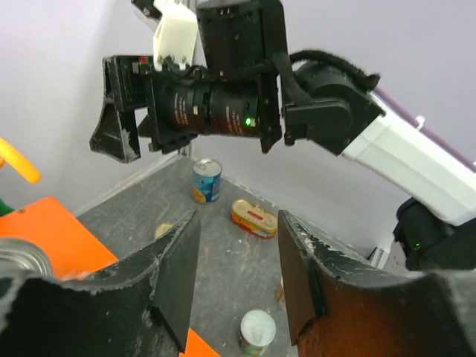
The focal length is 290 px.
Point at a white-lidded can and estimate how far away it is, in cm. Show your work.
Location: (258, 332)
Edges: (240, 332), (275, 333)
Size in the image = √((275 - 240)² + (333 - 332)²) = 35 px
True size ≈ 6.6 cm
Distance from the camera = focal length × true size / size in the image = 290 × 6.6 / 35 = 54.7 cm
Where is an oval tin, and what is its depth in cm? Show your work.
Location: (253, 219)
Edges: (247, 231), (259, 207)
Size in the image = √((259 - 247)² + (231 - 207)²) = 27 px
True size ≈ 7.8 cm
Distance from the camera = focal length × true size / size in the image = 290 × 7.8 / 27 = 83.8 cm
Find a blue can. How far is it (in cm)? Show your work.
Location: (207, 181)
Edges: (205, 202), (208, 159)
Size in the image = √((208 - 205)² + (202 - 159)²) = 43 px
True size ≈ 13.2 cm
Distance from the camera = focal length × true size / size in the image = 290 × 13.2 / 43 = 89.0 cm
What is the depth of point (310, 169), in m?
0.847
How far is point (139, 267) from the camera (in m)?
0.080
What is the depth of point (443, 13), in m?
0.542
